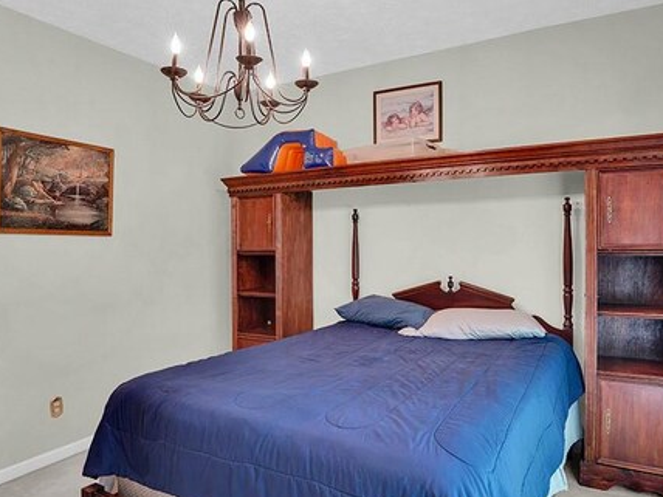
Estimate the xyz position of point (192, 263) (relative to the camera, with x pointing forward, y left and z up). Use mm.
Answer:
(4018, 1112, -121)

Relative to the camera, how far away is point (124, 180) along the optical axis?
3.47 m

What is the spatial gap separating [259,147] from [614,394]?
3.15 meters

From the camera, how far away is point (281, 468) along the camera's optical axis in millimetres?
1514

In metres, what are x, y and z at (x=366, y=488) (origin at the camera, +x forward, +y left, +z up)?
(1.37, -0.09, -0.65)

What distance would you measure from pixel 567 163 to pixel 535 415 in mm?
1475

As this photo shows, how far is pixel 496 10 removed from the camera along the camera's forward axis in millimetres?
2890

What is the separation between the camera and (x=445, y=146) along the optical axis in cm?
351

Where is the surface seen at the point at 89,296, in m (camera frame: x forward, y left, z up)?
(3.31, 1.59, -0.31)

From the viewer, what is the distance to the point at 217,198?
425cm

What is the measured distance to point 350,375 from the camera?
216 centimetres

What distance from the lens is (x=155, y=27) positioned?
3064 millimetres

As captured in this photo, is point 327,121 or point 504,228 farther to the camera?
point 327,121

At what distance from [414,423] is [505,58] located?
2.64 metres

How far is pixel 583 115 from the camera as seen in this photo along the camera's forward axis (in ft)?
10.1

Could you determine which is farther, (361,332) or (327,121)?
(327,121)

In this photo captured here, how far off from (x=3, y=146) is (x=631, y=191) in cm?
343

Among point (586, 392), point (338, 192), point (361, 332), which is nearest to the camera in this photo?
point (586, 392)

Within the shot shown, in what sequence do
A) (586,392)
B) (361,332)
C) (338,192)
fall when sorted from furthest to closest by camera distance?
(338,192), (361,332), (586,392)

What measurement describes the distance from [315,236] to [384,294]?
2.49ft

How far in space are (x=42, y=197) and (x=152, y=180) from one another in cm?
81

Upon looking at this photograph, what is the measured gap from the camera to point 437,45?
341 cm

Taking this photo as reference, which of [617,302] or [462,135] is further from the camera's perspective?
[462,135]
